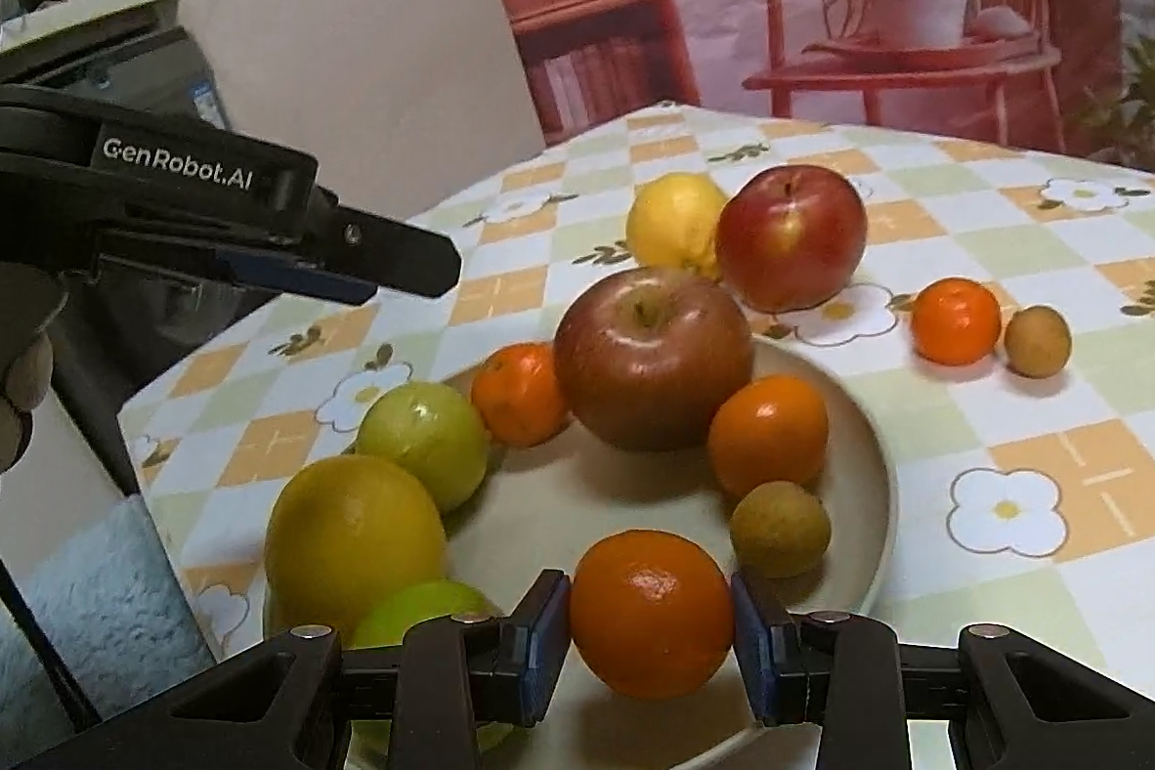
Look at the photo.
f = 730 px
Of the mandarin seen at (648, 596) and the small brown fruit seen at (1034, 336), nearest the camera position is the mandarin.
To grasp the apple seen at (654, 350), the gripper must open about 6 cm.
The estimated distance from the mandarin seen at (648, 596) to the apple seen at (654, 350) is 11 cm.
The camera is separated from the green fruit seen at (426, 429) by 24 cm.
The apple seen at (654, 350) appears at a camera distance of 22 cm.
